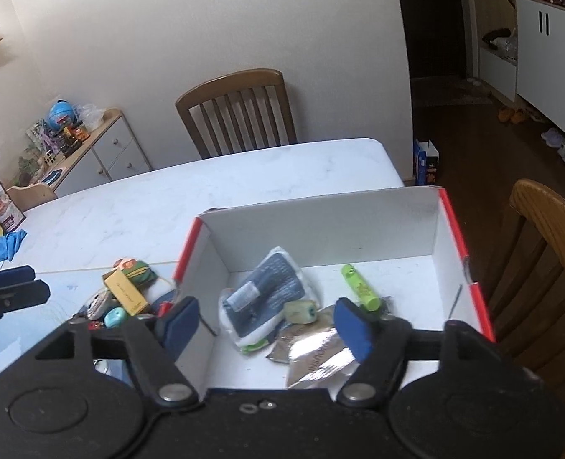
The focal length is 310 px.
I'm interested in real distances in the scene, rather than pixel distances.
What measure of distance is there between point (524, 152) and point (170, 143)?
7.099 ft

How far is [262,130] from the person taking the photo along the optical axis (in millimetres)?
1276

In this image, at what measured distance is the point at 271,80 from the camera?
42.92 inches

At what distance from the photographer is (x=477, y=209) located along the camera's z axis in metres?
1.346

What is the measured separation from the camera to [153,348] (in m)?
0.072

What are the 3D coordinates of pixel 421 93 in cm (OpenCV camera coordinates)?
(119.6, -116.2, 229.8)

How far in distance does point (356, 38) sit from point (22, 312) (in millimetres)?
1390

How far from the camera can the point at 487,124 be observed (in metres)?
1.858

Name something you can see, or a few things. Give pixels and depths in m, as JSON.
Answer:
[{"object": "silver foil sachet", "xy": [316, 355], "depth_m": 0.268}, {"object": "blue-white pouch", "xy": [270, 292], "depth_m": 0.335}, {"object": "blue glove", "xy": [8, 246], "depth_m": 0.654}, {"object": "red-and-white cardboard box", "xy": [452, 229], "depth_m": 0.262}, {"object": "green tube", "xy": [360, 286], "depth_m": 0.326}, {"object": "round snack pack", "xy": [134, 269], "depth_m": 0.436}]

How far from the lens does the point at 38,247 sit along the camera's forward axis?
2.132ft

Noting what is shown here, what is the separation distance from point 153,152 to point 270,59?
2.423ft

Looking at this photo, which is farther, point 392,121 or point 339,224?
point 392,121

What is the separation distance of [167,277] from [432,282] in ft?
1.239

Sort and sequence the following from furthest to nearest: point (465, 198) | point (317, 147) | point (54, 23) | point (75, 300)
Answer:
point (465, 198)
point (54, 23)
point (317, 147)
point (75, 300)

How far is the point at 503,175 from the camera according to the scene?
1464mm

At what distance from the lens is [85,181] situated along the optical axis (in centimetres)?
101.5

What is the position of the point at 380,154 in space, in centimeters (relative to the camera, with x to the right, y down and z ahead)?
(18.4, -13.9, 54.8)

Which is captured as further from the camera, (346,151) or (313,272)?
(346,151)
